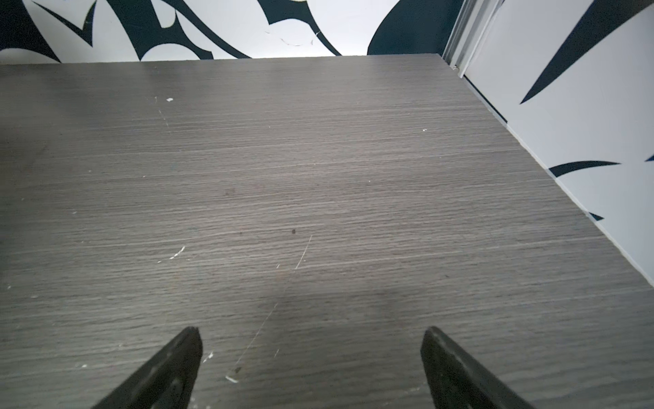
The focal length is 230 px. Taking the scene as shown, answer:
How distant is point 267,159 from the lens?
23.1 cm

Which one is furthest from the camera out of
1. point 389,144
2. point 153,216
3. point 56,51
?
point 56,51

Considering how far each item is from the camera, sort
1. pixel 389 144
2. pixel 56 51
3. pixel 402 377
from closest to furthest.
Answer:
pixel 402 377
pixel 389 144
pixel 56 51

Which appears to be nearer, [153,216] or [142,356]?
[142,356]

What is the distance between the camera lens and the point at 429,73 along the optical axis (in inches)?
13.93

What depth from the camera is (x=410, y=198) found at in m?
0.20

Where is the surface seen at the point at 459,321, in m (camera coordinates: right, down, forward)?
(0.093, 0.068, 0.146)

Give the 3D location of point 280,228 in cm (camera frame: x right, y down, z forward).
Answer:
(-2.8, 1.6, 18.3)

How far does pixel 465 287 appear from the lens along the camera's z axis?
0.16m

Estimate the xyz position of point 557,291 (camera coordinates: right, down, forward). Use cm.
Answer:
(17.0, 5.5, 15.9)

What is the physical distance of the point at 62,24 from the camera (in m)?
0.34

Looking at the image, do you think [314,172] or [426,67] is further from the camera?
[426,67]

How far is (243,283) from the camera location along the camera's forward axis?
0.16m

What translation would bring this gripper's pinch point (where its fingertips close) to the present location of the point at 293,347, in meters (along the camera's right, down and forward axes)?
(-0.014, 0.027, 0.041)

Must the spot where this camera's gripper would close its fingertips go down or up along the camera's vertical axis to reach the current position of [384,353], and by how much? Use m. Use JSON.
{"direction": "down", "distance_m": 0.030}

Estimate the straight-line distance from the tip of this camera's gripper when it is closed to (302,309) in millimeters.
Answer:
55

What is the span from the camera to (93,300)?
0.15 m

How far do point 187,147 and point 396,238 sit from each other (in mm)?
223

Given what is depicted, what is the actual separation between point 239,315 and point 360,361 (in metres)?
0.08

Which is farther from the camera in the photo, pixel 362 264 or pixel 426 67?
pixel 426 67

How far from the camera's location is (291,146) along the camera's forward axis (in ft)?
0.80

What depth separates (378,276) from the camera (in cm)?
16.2

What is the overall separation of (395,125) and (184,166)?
0.768 ft

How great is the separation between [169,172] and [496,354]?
0.930 ft

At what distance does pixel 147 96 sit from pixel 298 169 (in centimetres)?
24.3

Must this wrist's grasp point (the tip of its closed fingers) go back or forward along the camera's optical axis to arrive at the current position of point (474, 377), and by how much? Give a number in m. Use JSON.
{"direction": "back", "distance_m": 0.028}

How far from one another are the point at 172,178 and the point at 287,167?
0.11m
